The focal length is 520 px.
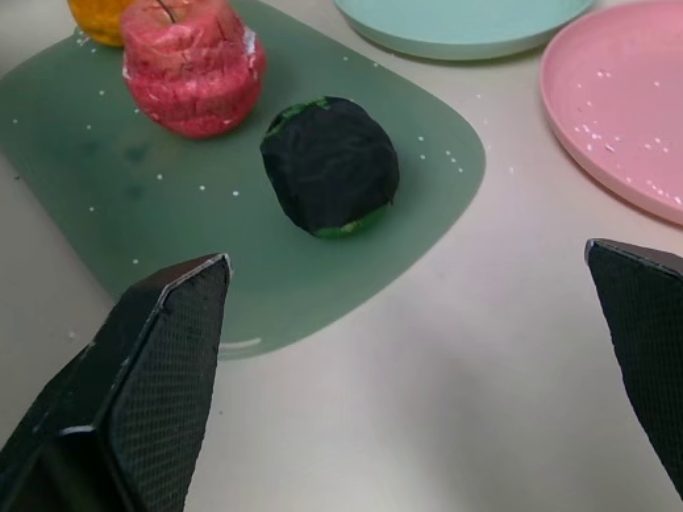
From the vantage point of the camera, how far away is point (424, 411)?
199 mm

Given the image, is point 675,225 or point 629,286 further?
point 675,225

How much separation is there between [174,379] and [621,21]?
1.253 ft

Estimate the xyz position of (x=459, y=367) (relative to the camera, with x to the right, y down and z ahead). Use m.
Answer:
(0.047, 0.045, 0.208)

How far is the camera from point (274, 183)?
24.4 centimetres

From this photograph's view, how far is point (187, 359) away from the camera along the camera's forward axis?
0.08m

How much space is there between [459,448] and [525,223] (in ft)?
0.38

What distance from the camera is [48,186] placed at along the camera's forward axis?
0.29m

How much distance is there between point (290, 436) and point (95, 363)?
0.475ft

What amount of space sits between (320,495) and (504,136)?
0.21 metres

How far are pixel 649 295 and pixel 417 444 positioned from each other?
0.428 ft

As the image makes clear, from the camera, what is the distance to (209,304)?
90 mm

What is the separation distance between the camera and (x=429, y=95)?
0.32m

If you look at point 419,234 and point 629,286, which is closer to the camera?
point 629,286

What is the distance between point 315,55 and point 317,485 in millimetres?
279

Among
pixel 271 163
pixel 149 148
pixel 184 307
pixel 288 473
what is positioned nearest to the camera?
pixel 184 307

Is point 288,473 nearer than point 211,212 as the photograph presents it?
Yes

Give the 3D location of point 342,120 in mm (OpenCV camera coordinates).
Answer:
(1, -63, 237)

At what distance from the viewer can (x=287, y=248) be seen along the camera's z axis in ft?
0.81

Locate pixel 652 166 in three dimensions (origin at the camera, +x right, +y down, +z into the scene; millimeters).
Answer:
(164, -47, 265)

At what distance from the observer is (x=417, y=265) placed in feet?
0.79

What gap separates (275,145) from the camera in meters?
0.24

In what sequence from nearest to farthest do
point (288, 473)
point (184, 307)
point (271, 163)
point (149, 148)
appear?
1. point (184, 307)
2. point (288, 473)
3. point (271, 163)
4. point (149, 148)
